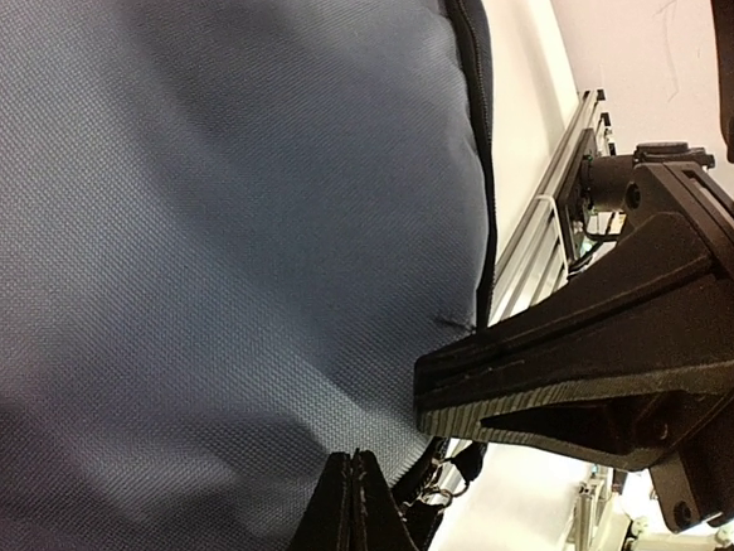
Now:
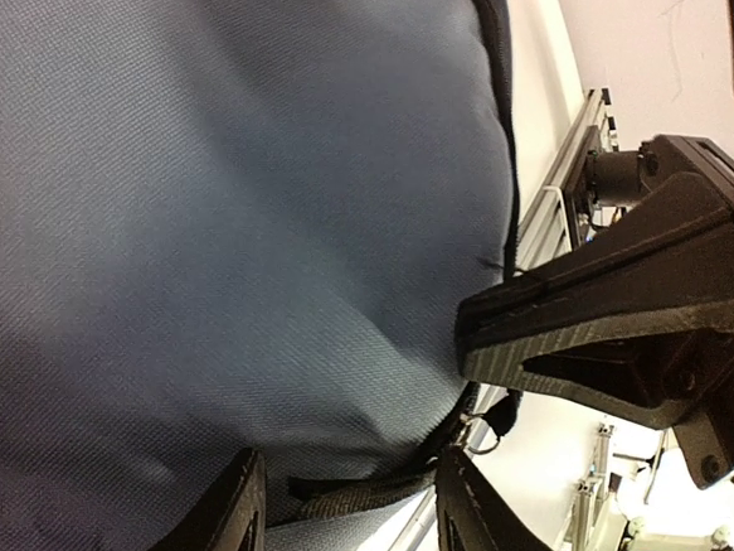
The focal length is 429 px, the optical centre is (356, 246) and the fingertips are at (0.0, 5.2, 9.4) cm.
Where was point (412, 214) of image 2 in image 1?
[379, 263]
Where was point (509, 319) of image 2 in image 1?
[464, 381]
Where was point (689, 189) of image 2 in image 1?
[668, 234]
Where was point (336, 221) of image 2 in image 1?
[300, 274]
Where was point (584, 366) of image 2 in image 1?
[550, 415]
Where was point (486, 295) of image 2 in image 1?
[442, 354]
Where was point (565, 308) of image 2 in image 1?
[522, 371]
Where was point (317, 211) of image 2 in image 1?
[281, 264]
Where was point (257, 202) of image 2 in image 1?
[221, 257]
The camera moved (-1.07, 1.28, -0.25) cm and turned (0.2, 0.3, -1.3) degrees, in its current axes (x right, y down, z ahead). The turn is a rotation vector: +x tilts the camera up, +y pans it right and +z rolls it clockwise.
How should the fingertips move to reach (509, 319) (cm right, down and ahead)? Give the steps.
In image 1: (464, 381)
Lens distortion: small
Without the rotation = (464, 381) rotated by (-0.2, -0.3, 1.3) degrees = (459, 385)
Parallax in y = 385 − 319 = 66 px
Pixels from centre = 385 − 246 = 139 px
Depth = (focal length × move down − pixels from centre × move ahead) ÷ parallax = (429 × 1.28 − 139 × (-0.25)) ÷ 66 = (549.12 − (-34.75)) ÷ 66 = 583.87 ÷ 66 = 8.8 cm
Right of the camera ≈ 3.3 cm
Down from the camera ≈ 1.6 cm
Offset = (right, down, depth) − fingertips = (3.3, 1.6, 8.8) − (0.0, 5.2, 9.4) = (3.3, -3.6, -0.6) cm
Between the fingers? no
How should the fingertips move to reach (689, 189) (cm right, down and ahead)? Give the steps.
In image 1: (668, 234)
Lens distortion: too large to triangulate
Depth ≈ 8.9 cm
Right of the camera ≈ 8.8 cm
Down from the camera ≈ -1.5 cm
Offset = (right, down, depth) − fingertips = (8.8, -1.5, 8.9) − (0.0, 5.2, 9.4) = (8.8, -6.7, -0.5) cm
Between the fingers? no
